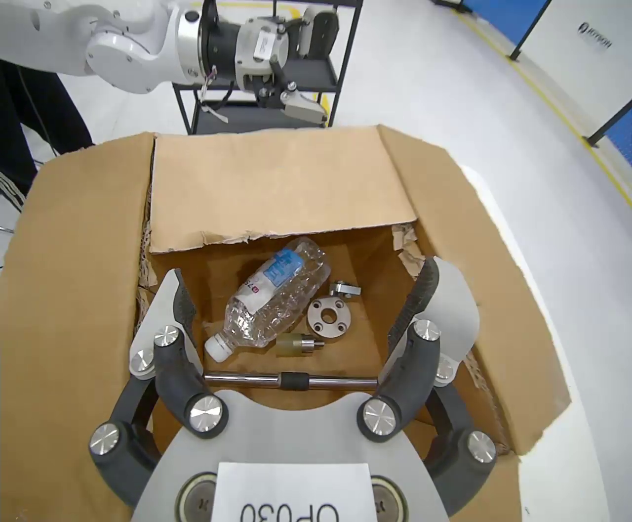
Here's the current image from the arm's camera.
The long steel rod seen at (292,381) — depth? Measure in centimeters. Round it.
27cm
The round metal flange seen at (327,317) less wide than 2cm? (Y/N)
N
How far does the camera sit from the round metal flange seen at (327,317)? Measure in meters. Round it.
0.32m
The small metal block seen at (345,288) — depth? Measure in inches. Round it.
13in
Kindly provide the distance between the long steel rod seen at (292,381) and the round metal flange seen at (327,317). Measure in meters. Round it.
0.09m
